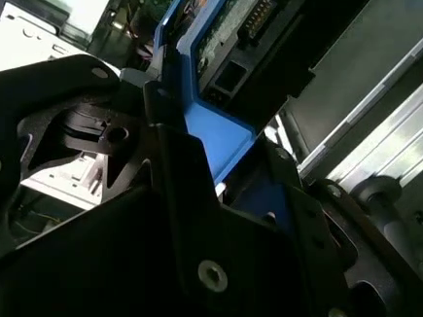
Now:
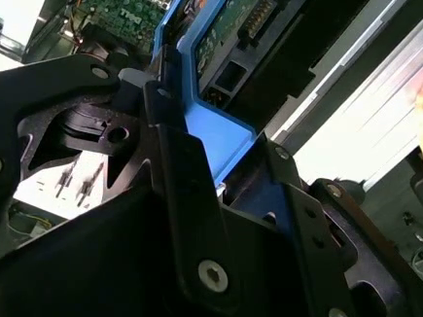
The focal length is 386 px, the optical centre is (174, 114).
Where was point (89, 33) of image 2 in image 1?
[145, 25]
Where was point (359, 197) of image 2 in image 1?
[395, 193]
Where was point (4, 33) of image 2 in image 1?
[70, 22]
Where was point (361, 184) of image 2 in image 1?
[398, 179]
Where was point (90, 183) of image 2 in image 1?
hidden
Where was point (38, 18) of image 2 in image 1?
[105, 8]
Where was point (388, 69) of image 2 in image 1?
out of view
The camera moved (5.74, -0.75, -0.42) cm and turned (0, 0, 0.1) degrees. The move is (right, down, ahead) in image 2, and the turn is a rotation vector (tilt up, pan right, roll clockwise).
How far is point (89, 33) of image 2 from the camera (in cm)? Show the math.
In image 1: (145, 25)
Lens distortion: small
Corrected for the turn = (145, 25) rotated by (0, 0, -0.1) degrees = (145, 25)
Shift in x = 145 − 89 = 56 px
Pixels from centre = 145 − 174 = -29 px
Depth = (focal length × move right − pixels from centre × move ahead) ÷ shift = (386 × 5.74 − (-29) × (-0.42)) ÷ 56 = (2215.64 − 12.18) ÷ 56 = 2203.46 ÷ 56 = 39.3 cm
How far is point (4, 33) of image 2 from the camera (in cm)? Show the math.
In image 1: (70, 22)
Lens distortion: small
Corrected for the turn = (70, 22) rotated by (0, 0, -0.1) degrees = (70, 22)
Shift in x = 70 − 4 = 66 px
Pixels from centre = 70 − 174 = -104 px
Depth = (focal length × move right − pixels from centre × move ahead) ÷ shift = (386 × 5.74 − (-104) × (-0.42)) ÷ 66 = (2215.64 − 43.68) ÷ 66 = 2171.96 ÷ 66 = 32.9 cm
